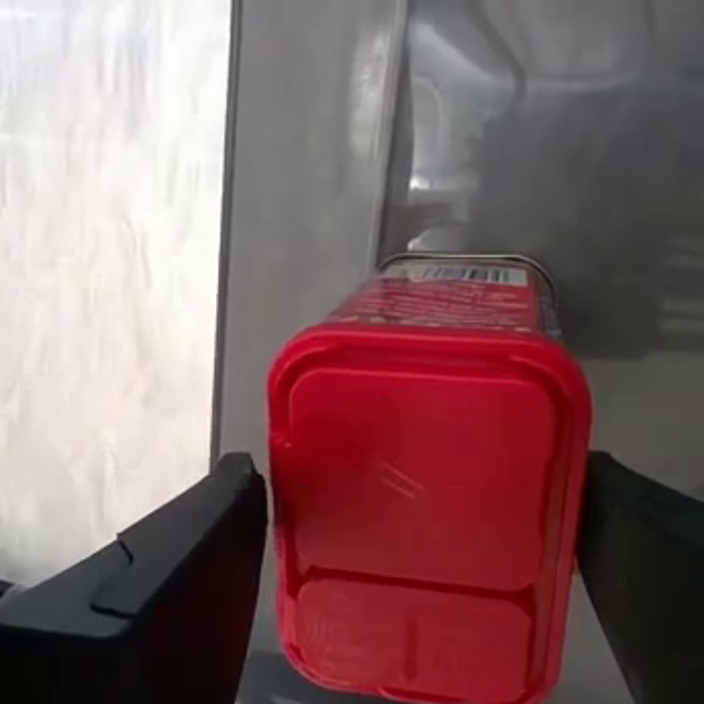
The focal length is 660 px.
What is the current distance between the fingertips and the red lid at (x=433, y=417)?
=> 0.023 m
